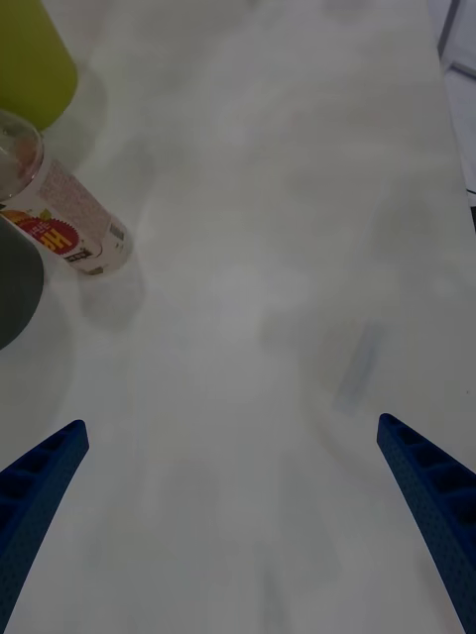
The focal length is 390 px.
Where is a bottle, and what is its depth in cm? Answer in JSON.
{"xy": [34, 190], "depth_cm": 28.1}
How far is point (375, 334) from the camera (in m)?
0.334
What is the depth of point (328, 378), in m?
0.331
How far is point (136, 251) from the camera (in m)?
0.405
